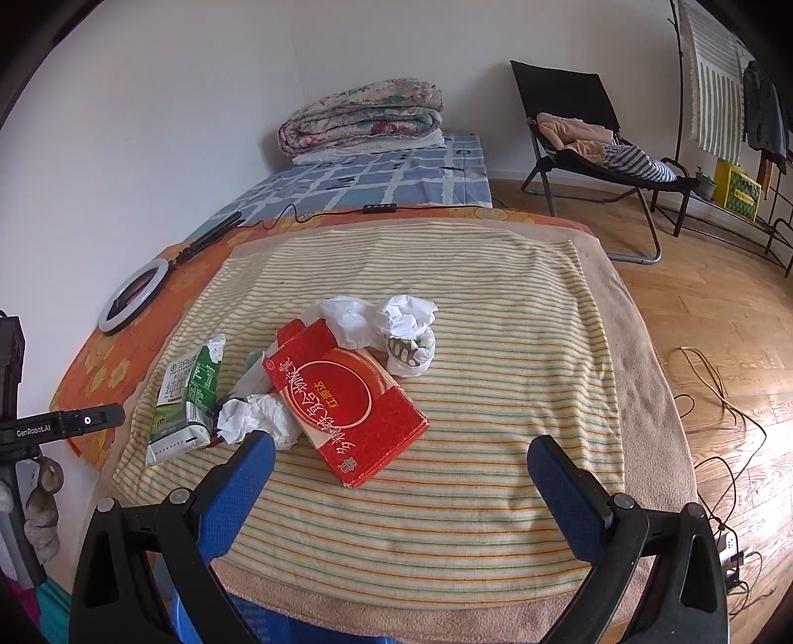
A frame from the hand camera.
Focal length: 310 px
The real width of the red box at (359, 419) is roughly 7.7 centimeters.
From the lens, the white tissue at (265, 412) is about 22.7 centimeters away.
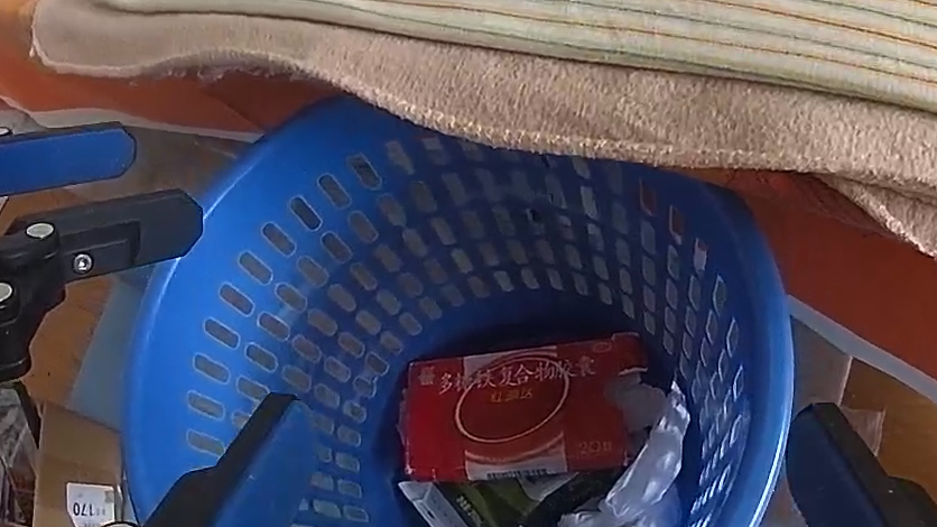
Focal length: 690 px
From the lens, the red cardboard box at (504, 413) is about 40.1 centimeters away.
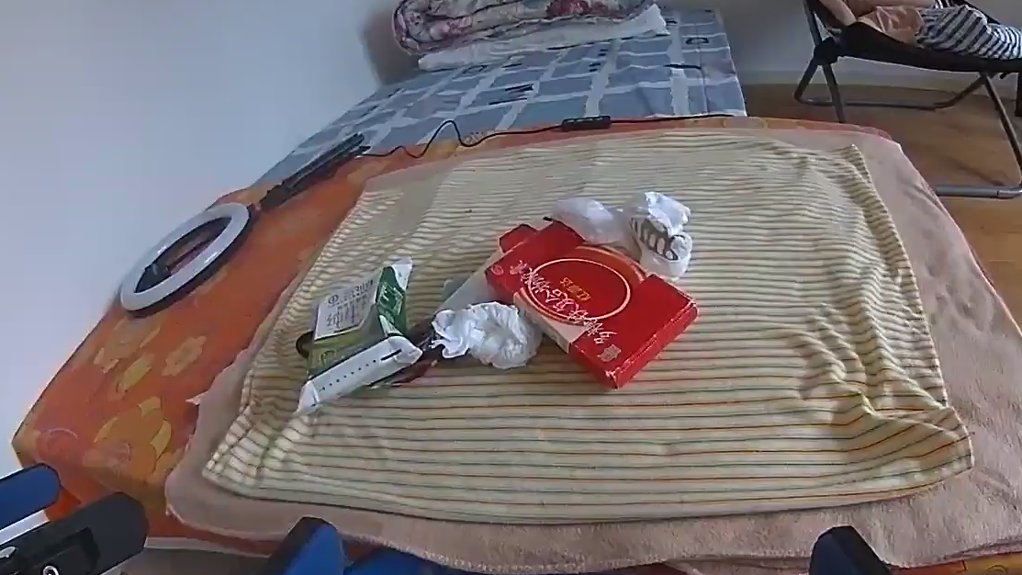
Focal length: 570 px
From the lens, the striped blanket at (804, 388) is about 32.7 centimeters away.
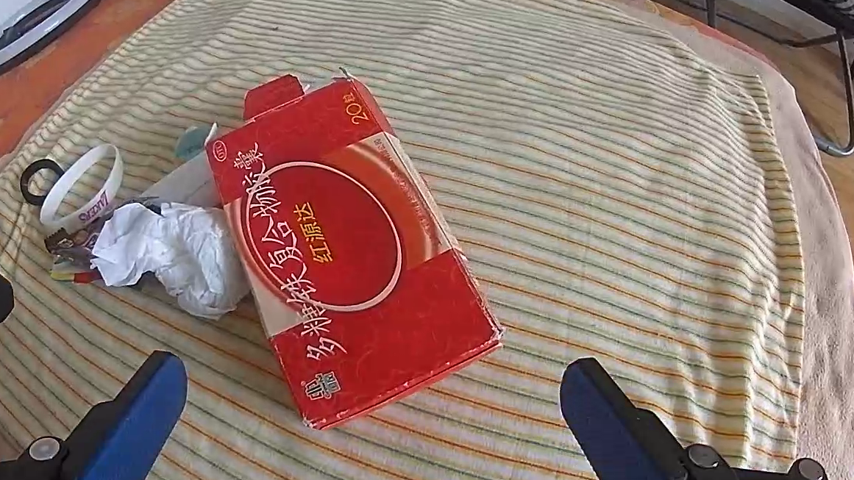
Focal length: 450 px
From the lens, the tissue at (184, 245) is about 17.9 centimeters away.
